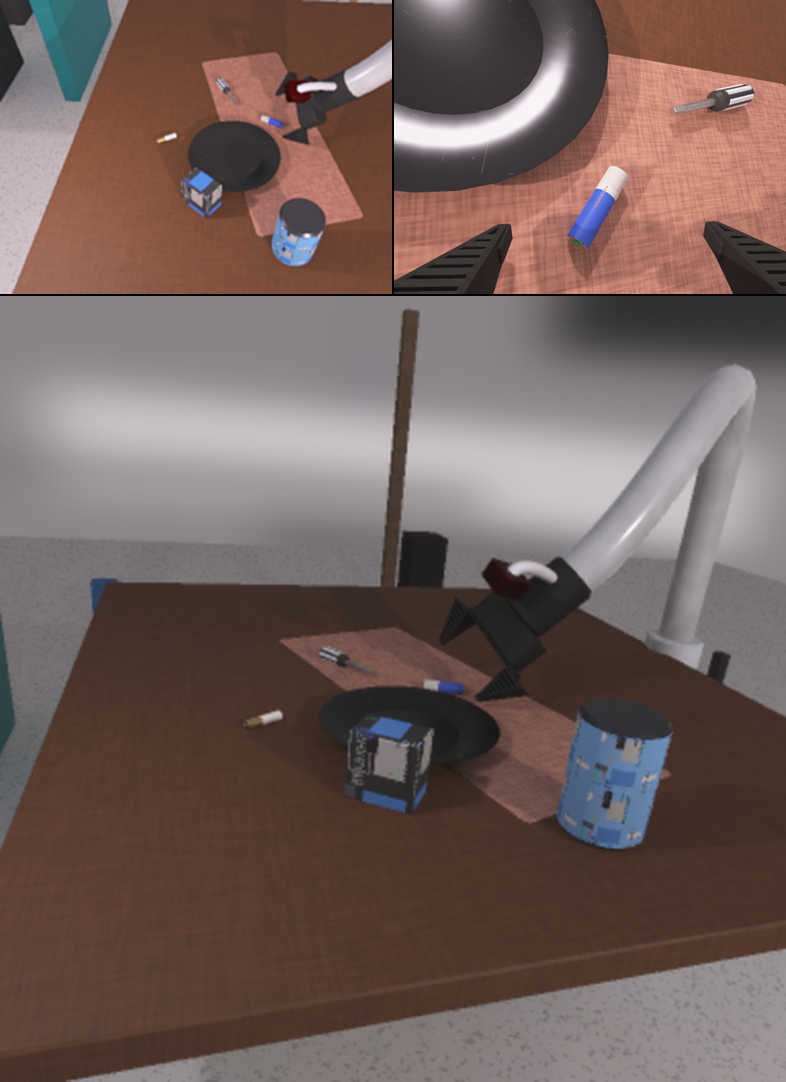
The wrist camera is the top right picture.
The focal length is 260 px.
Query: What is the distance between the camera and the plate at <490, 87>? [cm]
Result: 15.1 cm
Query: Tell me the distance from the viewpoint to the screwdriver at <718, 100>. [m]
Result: 0.215 m
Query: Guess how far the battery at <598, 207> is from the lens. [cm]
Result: 14.8 cm
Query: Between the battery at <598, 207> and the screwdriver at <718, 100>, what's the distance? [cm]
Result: 14.3 cm
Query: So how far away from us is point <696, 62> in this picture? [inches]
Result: 9.5 in
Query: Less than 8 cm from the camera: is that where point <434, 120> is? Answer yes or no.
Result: No
